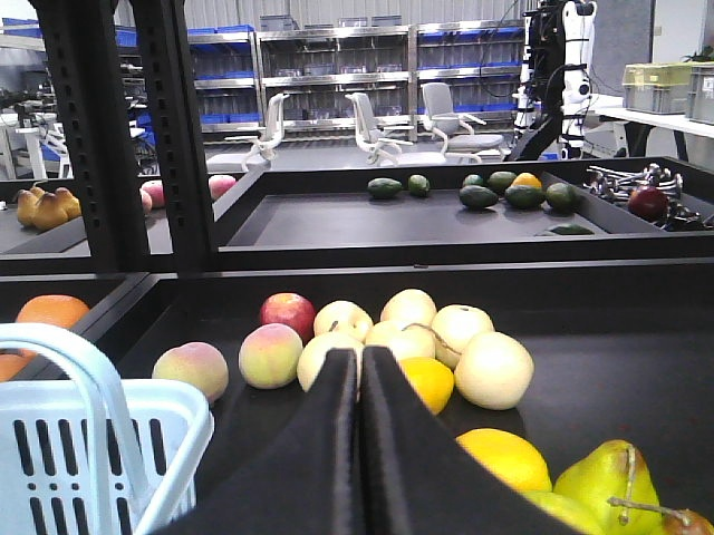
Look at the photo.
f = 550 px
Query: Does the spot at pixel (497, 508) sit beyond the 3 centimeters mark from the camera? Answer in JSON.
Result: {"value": true}
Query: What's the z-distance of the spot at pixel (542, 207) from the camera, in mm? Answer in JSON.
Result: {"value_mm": 1353}
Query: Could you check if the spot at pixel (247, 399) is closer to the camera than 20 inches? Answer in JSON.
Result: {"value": false}
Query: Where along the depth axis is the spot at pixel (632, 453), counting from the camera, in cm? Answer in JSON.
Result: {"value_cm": 39.9}
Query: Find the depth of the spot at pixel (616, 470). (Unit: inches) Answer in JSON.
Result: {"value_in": 15.5}
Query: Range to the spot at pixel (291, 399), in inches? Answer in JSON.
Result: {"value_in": 25.0}
